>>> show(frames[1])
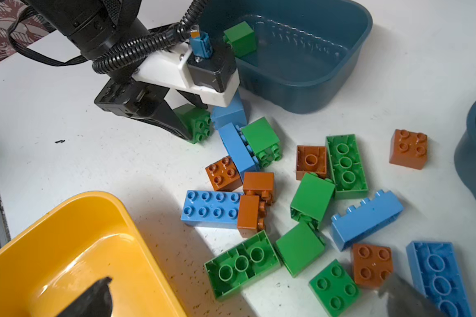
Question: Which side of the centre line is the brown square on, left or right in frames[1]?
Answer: Right

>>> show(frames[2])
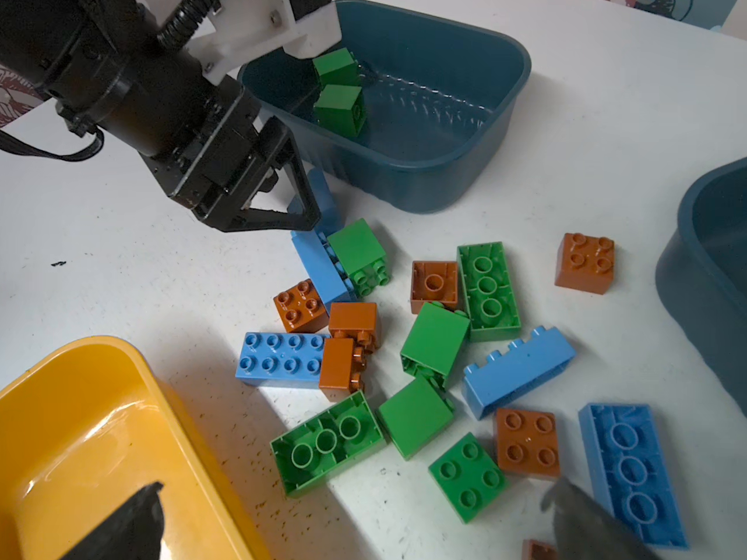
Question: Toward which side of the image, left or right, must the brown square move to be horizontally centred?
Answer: Left

